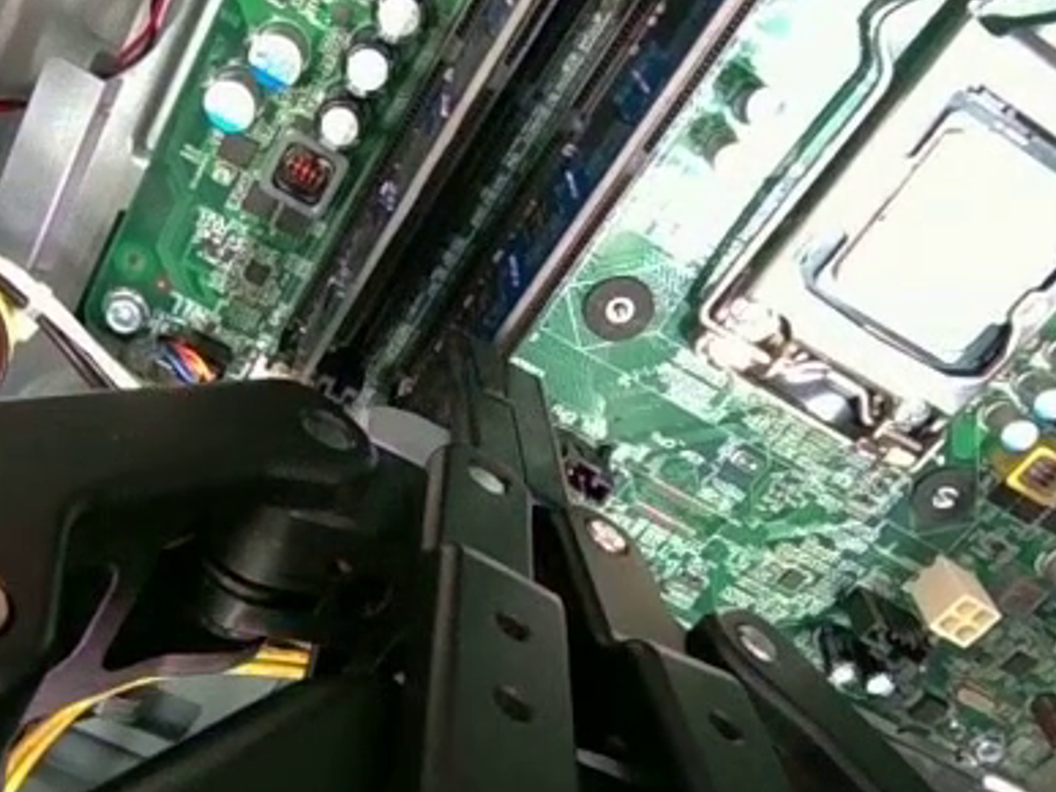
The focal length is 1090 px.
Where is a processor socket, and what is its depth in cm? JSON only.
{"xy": [989, 176], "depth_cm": 16.6}
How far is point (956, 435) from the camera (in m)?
0.196
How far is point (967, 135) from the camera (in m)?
0.163
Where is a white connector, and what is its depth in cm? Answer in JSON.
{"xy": [959, 613], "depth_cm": 20.5}
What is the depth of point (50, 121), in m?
0.177
